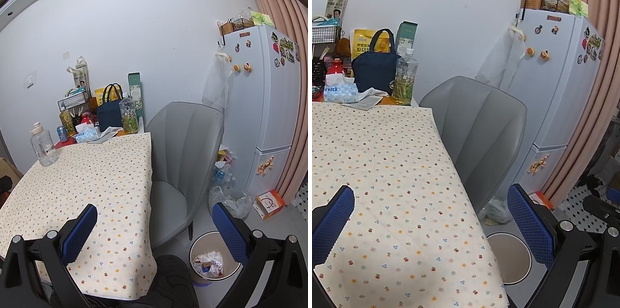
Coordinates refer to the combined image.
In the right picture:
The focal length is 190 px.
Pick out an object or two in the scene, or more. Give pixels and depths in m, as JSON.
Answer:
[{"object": "tissue box", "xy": [338, 92], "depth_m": 0.560}, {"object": "flowered tablecloth", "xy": [355, 157], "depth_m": 0.408}, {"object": "tall tea bottle", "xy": [404, 79], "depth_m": 0.685}, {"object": "flat printed sheet", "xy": [364, 103], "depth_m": 0.643}, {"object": "crumpled tissue", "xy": [375, 92], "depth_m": 0.716}]

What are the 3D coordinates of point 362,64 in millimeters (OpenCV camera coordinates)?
(-420, -368, 645)

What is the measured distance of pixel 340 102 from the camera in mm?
578

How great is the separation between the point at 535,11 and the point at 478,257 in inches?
54.29

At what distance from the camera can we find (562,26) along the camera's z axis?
0.85 metres

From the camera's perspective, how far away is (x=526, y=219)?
3.74 inches

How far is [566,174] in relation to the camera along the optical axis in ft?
4.70

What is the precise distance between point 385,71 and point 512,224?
129.9cm

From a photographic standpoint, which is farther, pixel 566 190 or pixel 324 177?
pixel 566 190

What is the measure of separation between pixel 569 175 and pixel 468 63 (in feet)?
3.81

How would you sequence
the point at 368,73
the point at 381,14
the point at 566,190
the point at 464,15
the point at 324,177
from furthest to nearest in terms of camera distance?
the point at 566,190, the point at 464,15, the point at 381,14, the point at 368,73, the point at 324,177

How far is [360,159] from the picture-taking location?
41.1 centimetres

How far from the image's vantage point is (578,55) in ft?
2.82

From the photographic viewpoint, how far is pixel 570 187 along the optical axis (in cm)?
141.8

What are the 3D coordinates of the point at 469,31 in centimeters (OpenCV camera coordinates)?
(5.6, -78.6, 106.7)

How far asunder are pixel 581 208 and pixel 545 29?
1734 millimetres

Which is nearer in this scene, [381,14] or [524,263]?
[524,263]

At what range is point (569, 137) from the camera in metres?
1.35
